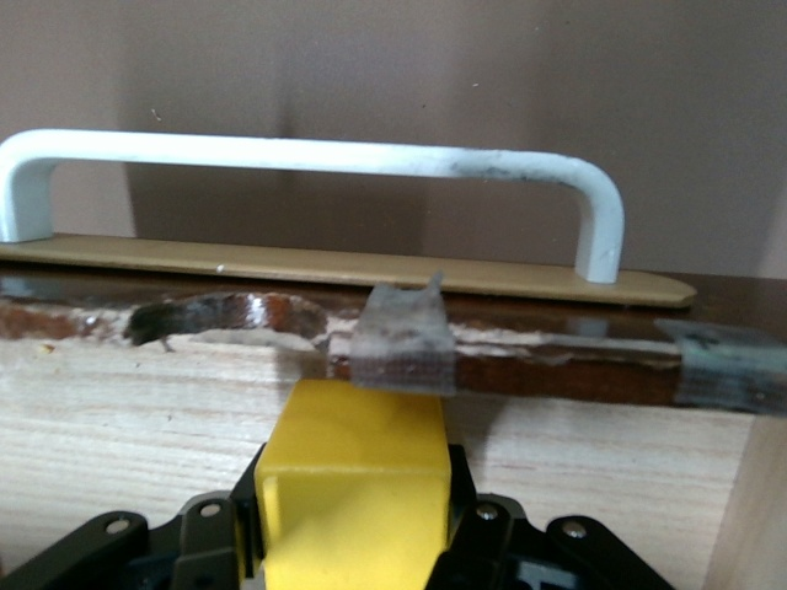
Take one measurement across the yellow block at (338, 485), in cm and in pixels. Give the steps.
Physical size ~ 4.7 cm
Endpoints: (256, 485), (449, 485)
Size in the image = 449 - 256 = 193 px
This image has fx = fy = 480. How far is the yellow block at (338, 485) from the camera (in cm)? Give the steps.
Distance = focal length * physical size / size in the image = 480 * 4.7 / 193 = 11.7 cm
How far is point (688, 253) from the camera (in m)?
0.262
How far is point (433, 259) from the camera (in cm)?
13.0
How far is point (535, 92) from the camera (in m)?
0.243
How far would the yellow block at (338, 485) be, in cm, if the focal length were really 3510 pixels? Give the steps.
Distance = focal length * physical size / size in the image = 3510 * 4.7 / 193 = 85.5 cm
